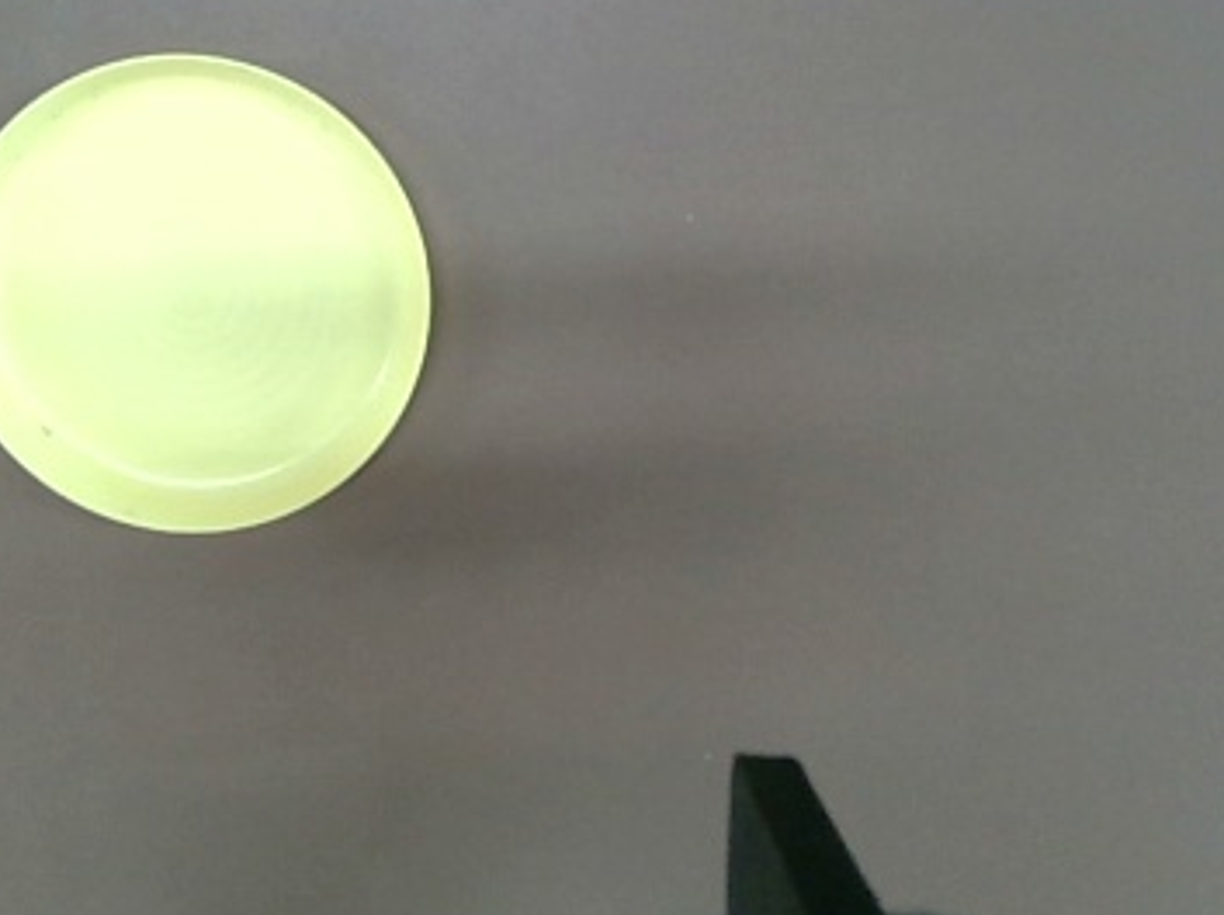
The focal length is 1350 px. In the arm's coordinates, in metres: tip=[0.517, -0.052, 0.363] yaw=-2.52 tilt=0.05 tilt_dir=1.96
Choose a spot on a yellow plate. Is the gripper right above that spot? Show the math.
Yellow plate: pixel (185, 268)
Spot straight below the gripper: (408, 293)
Offset right in the picture ≈ -0.088 m
Offset up in the picture ≈ 0.010 m
Picture right, in the arm's axes = (cos(yaw), sin(yaw)) = (cos(-2.52), sin(-2.52)) = (-0.813, -0.582)
Picture up, in the arm's axes = (-sin(yaw), cos(yaw)) = (0.582, -0.813)
Move = offset right × picture right + offset up × picture up = -0.088 × (-0.813, -0.582) + 0.010 × (0.582, -0.813) = (0.077, 0.043) m
Goal = tip + move = (0.517, -0.052) + (0.077, 0.043) = (0.594, -0.009) m
Distance to move = √(0.077² + 0.043²) = 0.088 m
Lined up (within 0.02 m)? 0.088 ≥ 0.02, so no
